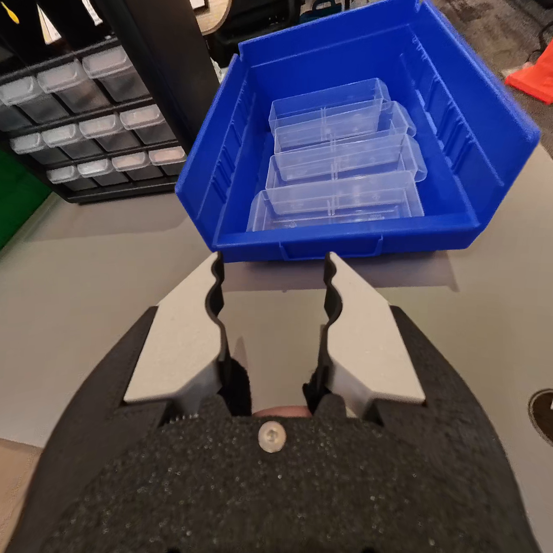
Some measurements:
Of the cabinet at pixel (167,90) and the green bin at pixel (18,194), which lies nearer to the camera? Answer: It looks like the cabinet is nearer.
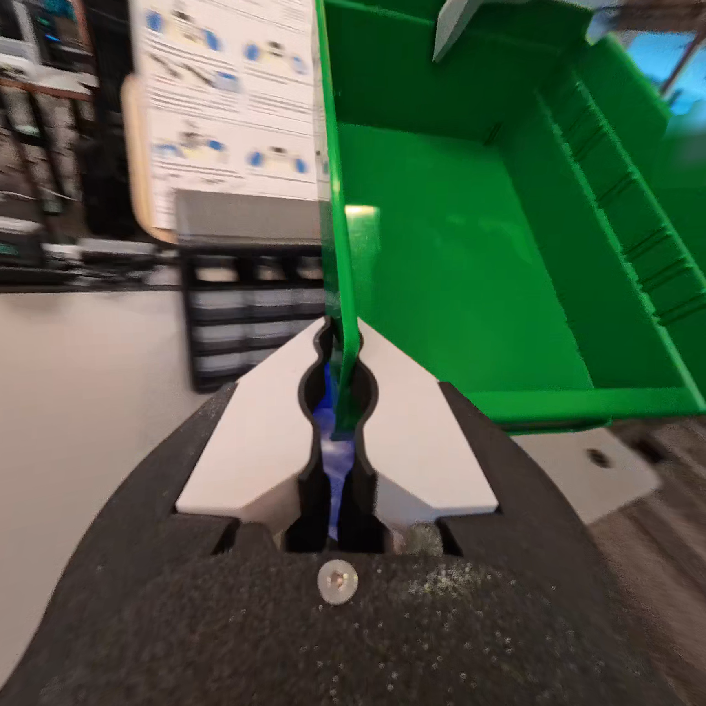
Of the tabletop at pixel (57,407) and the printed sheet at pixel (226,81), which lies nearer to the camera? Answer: It looks like the tabletop is nearer.
